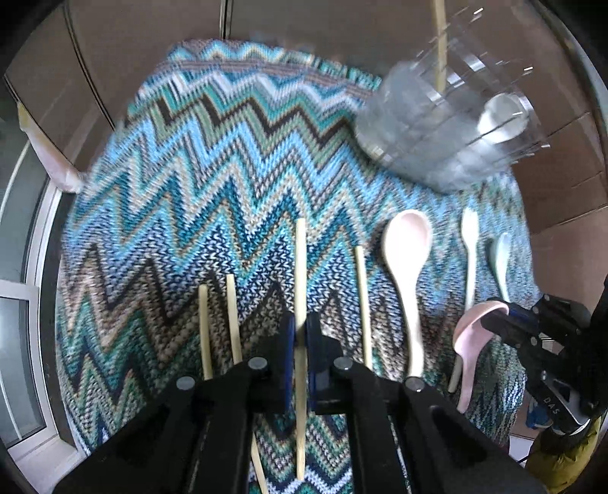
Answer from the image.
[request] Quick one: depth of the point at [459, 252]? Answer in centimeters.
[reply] approximately 20.3 centimeters
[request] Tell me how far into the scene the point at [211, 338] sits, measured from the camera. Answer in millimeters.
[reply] approximately 142 millimeters
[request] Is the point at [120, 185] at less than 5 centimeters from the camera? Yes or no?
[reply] no
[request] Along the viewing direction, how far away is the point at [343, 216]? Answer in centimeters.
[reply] approximately 18.4 centimeters
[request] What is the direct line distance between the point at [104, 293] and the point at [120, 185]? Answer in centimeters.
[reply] approximately 8.3 centimeters
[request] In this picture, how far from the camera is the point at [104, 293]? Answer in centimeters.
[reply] approximately 11.5 centimeters
